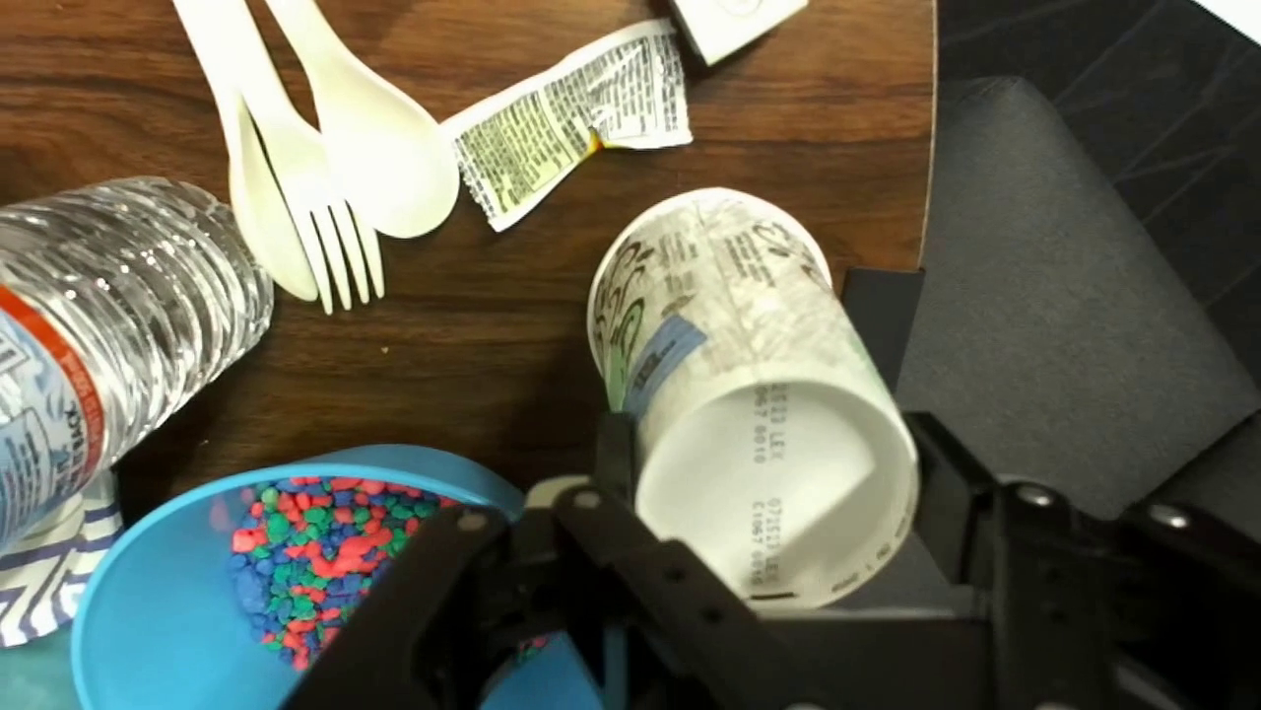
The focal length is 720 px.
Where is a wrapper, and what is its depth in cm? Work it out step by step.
Pixel: (571, 118)
Edges: (461, 177), (682, 73)
Size in pixels = √((682 - 461)² + (177 - 73)²) = 244 px
Physical size ≈ 7.9 cm
Distance = focal length · physical size / size in pixels = 720 · 7.9 / 244 = 23.3 cm
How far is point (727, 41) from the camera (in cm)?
20.6
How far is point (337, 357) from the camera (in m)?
0.264
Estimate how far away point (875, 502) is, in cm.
15.2
